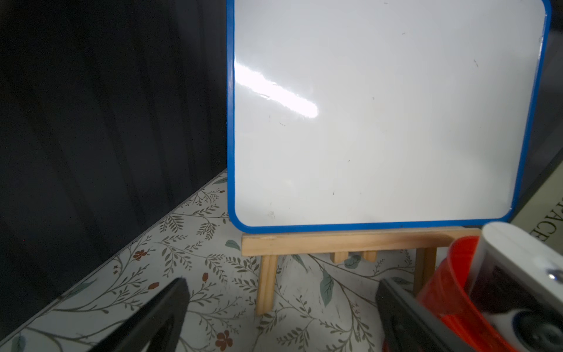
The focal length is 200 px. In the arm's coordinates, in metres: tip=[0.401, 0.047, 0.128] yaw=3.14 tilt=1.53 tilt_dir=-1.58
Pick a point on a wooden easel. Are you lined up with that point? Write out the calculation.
Wooden easel: at (364, 239)
Spot straight below the gripper: below the picture
Offset right in the picture ≈ 0.076 m
Offset up in the picture ≈ 0.063 m
Picture right, in the arm's axes = (cos(yaw), sin(yaw)) = (cos(3.14), sin(3.14)) = (-1.000, 0.002)
Picture up, in the arm's axes = (-sin(yaw), cos(yaw)) = (-0.002, -1.000)
Move = offset right × picture right + offset up × picture up = 0.076 × (-1.000, 0.002) + 0.063 × (-0.002, -1.000) = (-0.076, -0.063) m
New position = tip + move = (0.401, 0.047) + (-0.076, -0.063) = (0.325, -0.016) m
Length of the move = √((-0.076)² + (-0.063)²) = 0.099 m
Lined up (within 0.02 m)? 0.099 ≥ 0.02, so no
